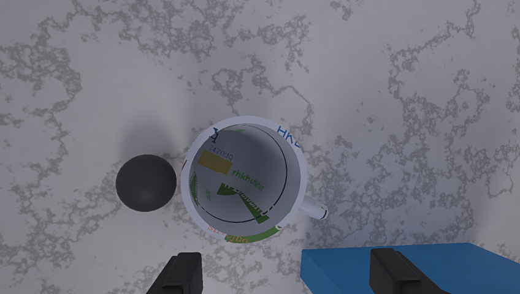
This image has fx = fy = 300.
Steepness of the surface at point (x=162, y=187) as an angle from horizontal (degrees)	36
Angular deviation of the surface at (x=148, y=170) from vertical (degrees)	54
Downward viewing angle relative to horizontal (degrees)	75
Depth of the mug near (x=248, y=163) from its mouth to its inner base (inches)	2.9
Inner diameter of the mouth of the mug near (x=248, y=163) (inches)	2.5
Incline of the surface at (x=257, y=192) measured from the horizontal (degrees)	85
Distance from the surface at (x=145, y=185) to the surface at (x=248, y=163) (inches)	3.2
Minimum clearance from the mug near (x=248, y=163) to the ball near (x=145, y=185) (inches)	0.3
